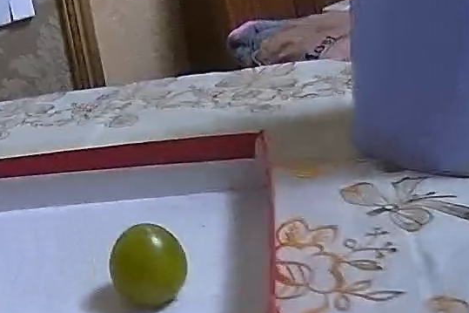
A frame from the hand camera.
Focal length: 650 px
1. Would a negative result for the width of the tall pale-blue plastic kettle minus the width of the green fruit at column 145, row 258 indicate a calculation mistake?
Yes.
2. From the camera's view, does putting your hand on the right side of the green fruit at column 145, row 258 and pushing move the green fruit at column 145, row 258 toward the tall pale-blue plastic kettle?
No.
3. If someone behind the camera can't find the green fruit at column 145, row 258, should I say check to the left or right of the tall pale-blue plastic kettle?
Left.
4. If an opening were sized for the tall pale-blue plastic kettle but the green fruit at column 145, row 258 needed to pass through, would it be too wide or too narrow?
Too wide.
